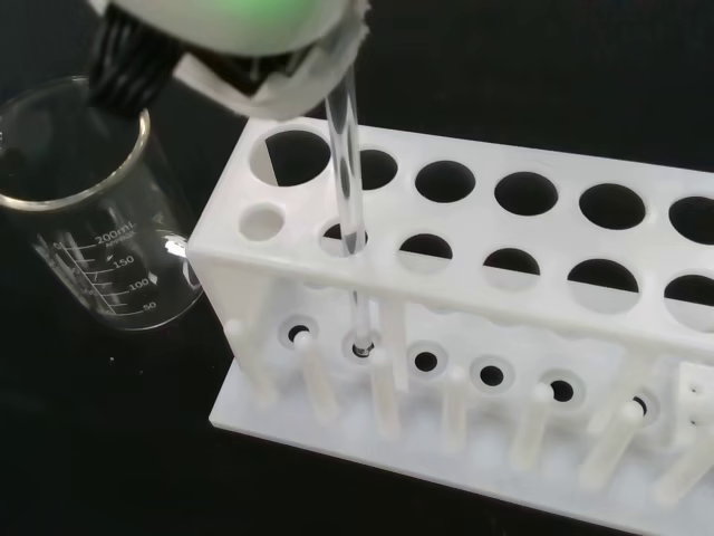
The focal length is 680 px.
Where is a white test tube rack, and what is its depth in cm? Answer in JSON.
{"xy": [450, 407], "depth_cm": 24.0}
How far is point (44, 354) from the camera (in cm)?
31.8
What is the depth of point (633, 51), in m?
0.395
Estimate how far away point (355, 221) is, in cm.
21.3
